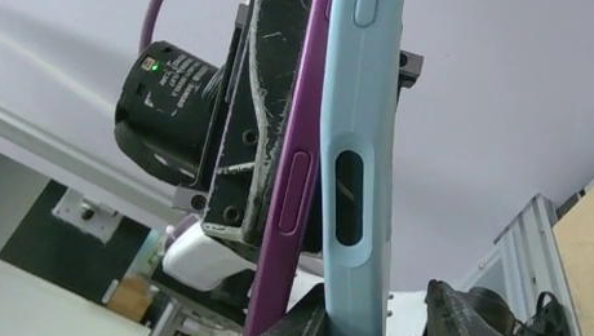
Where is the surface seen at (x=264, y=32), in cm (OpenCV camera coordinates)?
(-1.1, -4.8, 21.4)

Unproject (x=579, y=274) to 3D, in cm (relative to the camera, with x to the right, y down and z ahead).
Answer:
(30.4, 11.4, 55.9)

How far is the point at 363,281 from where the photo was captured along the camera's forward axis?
107mm

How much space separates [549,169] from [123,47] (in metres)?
0.617

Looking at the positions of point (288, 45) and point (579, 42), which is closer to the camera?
point (288, 45)

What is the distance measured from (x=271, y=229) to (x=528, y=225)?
673 millimetres

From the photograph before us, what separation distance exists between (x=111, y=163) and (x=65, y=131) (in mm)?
222

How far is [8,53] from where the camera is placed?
959 mm

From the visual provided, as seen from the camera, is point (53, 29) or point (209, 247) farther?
point (53, 29)

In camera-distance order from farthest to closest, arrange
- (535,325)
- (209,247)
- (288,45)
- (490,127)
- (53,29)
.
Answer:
(53,29), (490,127), (535,325), (209,247), (288,45)

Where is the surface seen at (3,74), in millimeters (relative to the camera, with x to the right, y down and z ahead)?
(-462, -145, 994)

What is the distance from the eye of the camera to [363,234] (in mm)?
104

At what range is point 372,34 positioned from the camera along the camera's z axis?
3.76 inches

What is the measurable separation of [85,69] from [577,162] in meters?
0.723

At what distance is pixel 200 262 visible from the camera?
0.511m

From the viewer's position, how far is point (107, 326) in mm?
3049

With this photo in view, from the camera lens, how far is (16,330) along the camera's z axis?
2.862m

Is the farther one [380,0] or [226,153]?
[226,153]

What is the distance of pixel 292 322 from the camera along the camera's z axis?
0.109 m

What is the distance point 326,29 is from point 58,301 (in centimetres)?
326.4

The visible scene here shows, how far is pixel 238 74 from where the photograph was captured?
0.758 ft

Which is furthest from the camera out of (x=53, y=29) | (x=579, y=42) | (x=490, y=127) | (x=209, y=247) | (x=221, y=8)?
(x=53, y=29)

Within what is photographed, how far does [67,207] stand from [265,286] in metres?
1.200
